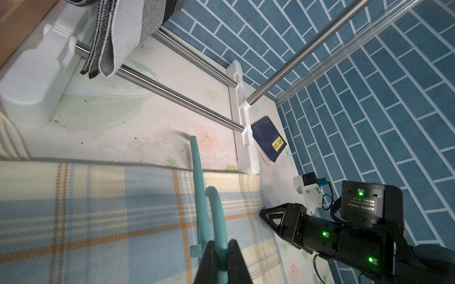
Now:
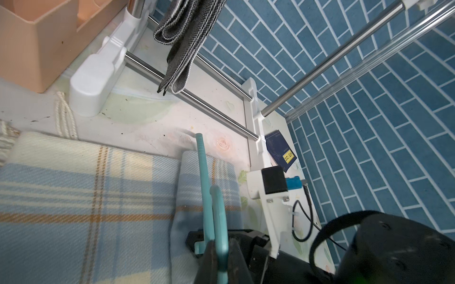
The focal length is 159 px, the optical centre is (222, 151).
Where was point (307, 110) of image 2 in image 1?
[297, 92]
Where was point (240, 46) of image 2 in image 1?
[221, 24]
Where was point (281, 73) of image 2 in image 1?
[269, 53]
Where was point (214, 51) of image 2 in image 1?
[193, 31]
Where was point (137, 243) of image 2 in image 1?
[110, 267]
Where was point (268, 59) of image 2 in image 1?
[253, 39]
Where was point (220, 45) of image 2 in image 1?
[199, 24]
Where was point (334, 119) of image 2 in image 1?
[324, 101]
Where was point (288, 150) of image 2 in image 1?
[278, 136]
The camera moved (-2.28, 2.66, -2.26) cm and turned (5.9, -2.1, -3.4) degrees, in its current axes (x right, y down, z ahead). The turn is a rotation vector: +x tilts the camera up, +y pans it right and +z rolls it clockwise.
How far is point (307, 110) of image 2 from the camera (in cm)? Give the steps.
Same point in image 1: (297, 92)
Lens distortion: small
With the camera's turn undone = (297, 92) rotated by (-5.9, 2.1, 3.4) degrees = (305, 114)
Disparity in y = 114 - 110 = 4 px, too small to triangulate
Depth by eye: about 75.5 cm
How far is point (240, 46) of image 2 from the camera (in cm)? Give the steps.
Same point in image 1: (221, 24)
Lens distortion: small, but non-square pixels can throw off triangulation
Depth by eye: about 53.3 cm
